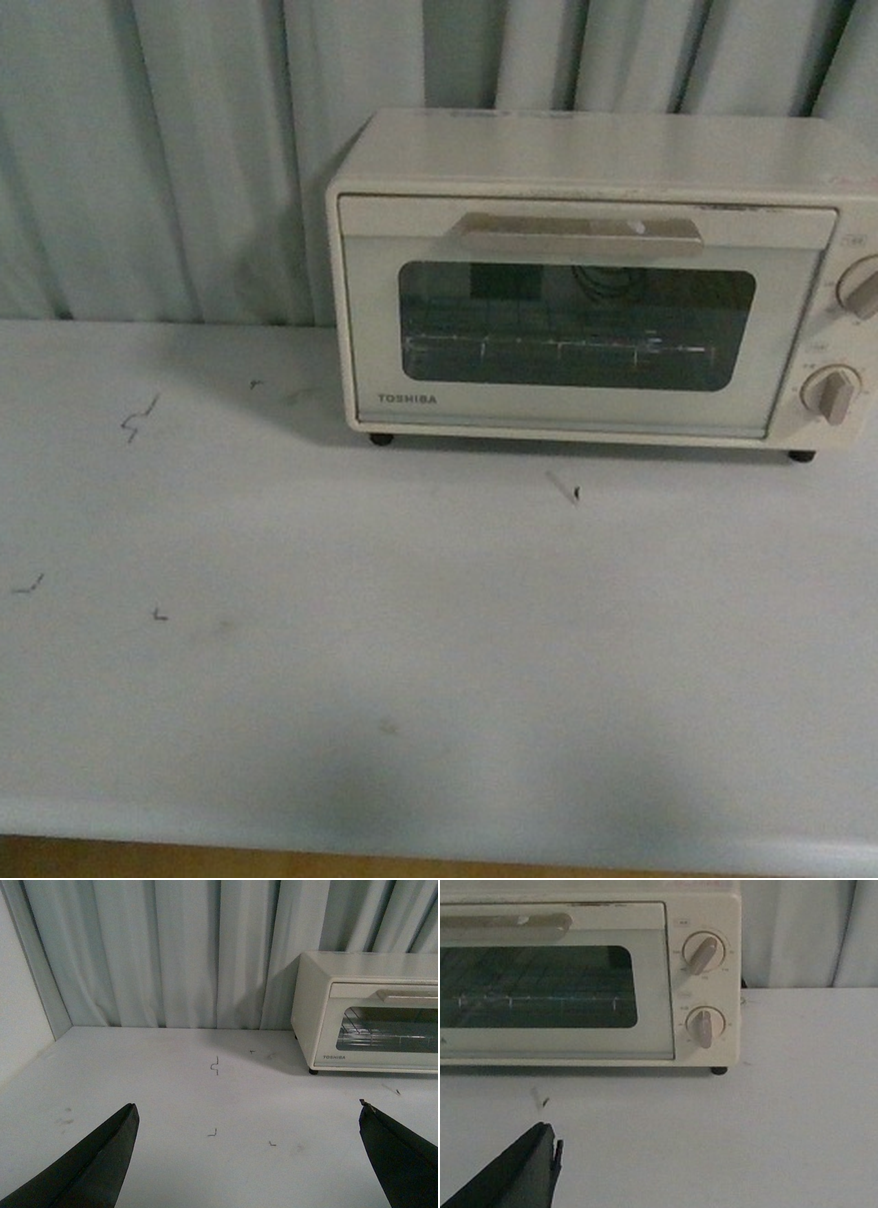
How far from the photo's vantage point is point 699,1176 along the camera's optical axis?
43.2 centimetres

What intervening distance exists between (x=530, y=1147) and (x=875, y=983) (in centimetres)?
58.1

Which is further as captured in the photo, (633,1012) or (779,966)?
(779,966)

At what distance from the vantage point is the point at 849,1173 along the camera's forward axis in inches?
16.62

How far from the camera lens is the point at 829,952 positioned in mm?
576

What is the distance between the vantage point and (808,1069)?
54.5 cm

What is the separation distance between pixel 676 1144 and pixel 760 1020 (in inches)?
9.20

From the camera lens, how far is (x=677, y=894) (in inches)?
15.57

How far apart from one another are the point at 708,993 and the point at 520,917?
16.2cm

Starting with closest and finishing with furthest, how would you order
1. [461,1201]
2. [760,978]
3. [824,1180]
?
1. [461,1201]
2. [824,1180]
3. [760,978]

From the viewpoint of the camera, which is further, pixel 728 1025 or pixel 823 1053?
pixel 823 1053

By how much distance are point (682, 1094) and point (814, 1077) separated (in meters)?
0.142

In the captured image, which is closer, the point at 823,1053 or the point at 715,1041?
the point at 715,1041

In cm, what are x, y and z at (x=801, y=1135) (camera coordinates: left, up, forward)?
(-13.0, -8.3, 46.3)

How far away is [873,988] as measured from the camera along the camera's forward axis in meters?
0.638

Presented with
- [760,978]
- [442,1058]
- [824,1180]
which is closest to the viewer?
[824,1180]

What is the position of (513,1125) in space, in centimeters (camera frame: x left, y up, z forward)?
(13.4, -7.5, 49.4)

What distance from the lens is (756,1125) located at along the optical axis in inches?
18.80

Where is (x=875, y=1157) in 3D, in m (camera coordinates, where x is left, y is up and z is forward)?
(-0.187, -0.098, 0.434)

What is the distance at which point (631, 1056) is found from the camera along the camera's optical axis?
477mm

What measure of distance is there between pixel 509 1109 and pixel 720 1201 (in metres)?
0.225

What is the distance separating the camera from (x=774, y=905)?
1.774ft

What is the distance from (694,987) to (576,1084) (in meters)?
0.176
